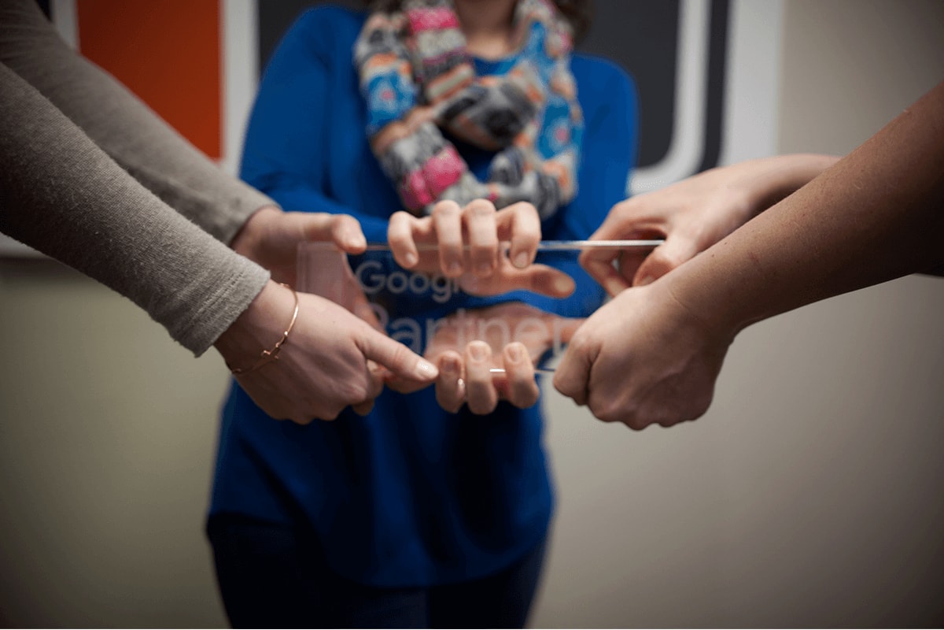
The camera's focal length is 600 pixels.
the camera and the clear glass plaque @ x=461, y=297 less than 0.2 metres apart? nope
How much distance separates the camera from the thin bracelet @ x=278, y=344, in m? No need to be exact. about 0.37 metres
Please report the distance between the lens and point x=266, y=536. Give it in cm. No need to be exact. about 47 centimetres
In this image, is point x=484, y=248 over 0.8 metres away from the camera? nope
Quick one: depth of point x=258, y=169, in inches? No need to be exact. about 20 inches
